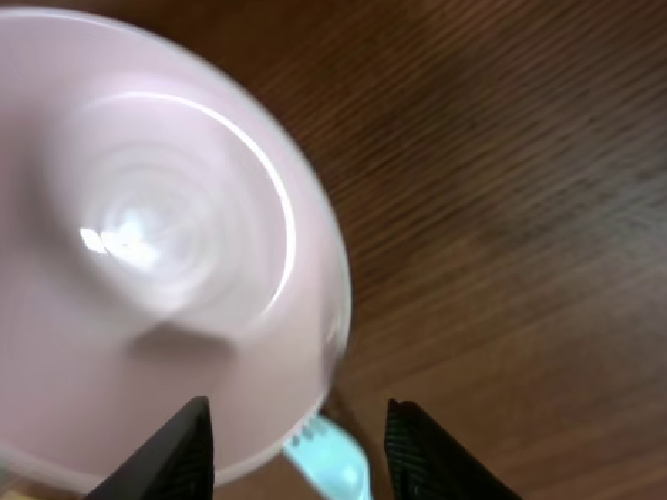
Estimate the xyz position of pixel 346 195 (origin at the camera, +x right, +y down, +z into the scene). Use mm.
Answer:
(4, -17, 144)

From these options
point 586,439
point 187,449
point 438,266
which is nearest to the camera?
point 187,449

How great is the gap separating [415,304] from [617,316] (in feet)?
0.220

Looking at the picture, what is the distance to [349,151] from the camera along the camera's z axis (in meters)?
0.139

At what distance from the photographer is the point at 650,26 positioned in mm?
125

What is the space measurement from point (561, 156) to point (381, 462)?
0.428 feet

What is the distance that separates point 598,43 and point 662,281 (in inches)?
3.11

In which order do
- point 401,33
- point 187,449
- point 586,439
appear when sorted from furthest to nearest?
point 586,439, point 401,33, point 187,449

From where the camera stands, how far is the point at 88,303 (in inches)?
5.95

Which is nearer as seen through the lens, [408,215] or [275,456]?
[408,215]

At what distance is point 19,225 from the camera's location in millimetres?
138

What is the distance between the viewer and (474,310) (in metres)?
0.158

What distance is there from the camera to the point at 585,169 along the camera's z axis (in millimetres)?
140

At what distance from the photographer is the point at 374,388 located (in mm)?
172

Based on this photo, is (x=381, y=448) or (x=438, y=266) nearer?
(x=438, y=266)

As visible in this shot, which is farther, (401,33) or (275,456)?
(275,456)

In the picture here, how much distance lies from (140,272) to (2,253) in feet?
0.133

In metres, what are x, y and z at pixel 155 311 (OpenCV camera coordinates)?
(-0.062, 0.021, 0.157)

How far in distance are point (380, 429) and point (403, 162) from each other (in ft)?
0.339

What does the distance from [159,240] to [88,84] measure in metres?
0.050

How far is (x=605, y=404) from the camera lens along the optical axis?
0.171 meters

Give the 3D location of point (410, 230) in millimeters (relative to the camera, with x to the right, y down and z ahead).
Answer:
(24, -6, 148)

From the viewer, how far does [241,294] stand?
0.508 ft
